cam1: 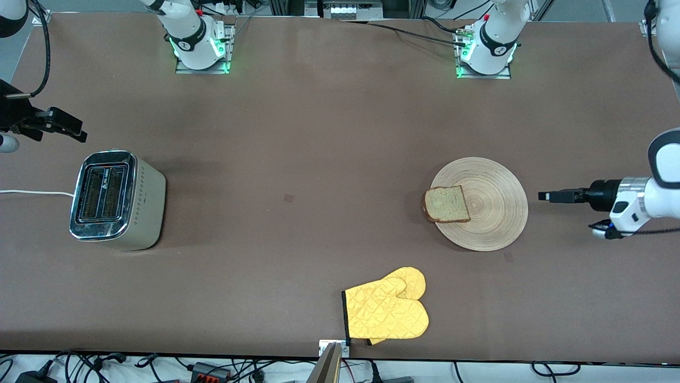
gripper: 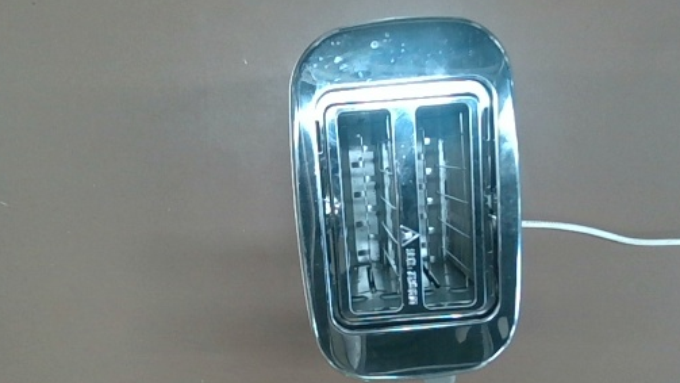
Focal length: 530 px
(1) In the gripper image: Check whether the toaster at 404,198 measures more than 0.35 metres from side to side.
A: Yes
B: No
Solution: B
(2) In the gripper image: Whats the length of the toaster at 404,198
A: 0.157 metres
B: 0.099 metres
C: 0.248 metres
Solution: C
